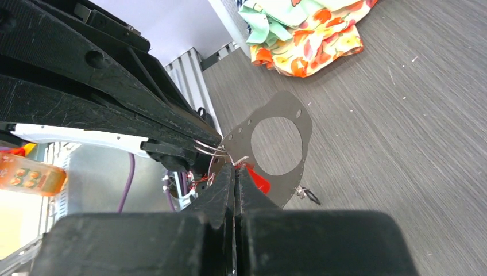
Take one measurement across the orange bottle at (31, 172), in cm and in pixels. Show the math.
Real size ≈ 7.8 cm
Edges: (27, 193), (34, 161)
Size in the image = sqrt((34 - 27)^2 + (193 - 161)^2) = 33 px
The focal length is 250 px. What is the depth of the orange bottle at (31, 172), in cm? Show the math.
Distance = focal length * real size / size in the image = 250 * 7.8 / 33 = 59.1 cm
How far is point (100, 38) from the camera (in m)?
0.13
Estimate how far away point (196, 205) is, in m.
0.09
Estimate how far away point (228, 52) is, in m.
0.59
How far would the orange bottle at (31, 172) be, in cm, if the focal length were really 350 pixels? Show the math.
Distance = focal length * real size / size in the image = 350 * 7.8 / 33 = 82.7 cm
